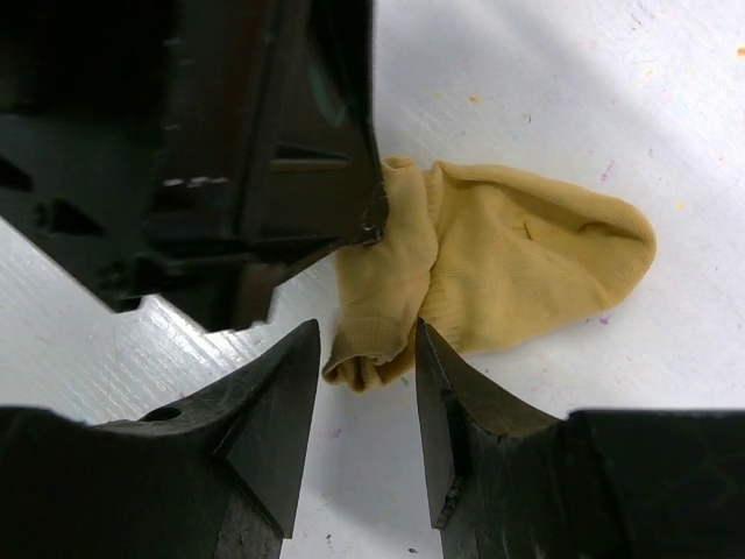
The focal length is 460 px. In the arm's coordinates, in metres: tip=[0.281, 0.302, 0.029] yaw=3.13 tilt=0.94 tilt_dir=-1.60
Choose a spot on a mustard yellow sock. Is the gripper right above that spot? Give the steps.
Mustard yellow sock: pixel (503, 255)
Where the gripper would land: (365, 333)
Gap right in the picture ≈ 0.047 m
Gap up in the picture ≈ 0.026 m
Picture right, in the arm's axes = (cos(yaw), sin(yaw)) = (cos(3.13), sin(3.13)) = (-1.000, 0.012)
Picture up, in the arm's axes = (-sin(yaw), cos(yaw)) = (-0.012, -1.000)
Move = gap right * picture right + gap up * picture up = 0.047 * (-1.000, 0.012) + 0.026 * (-0.012, -1.000) = (-0.047, -0.025) m
New position = tip + move = (0.281, 0.302) + (-0.047, -0.025) = (0.234, 0.277) m
Length of the move = sqrt((-0.047)^2 + (-0.025)^2) = 0.053 m
Lined up (within 0.02 m)? 0.053 >= 0.02, so no
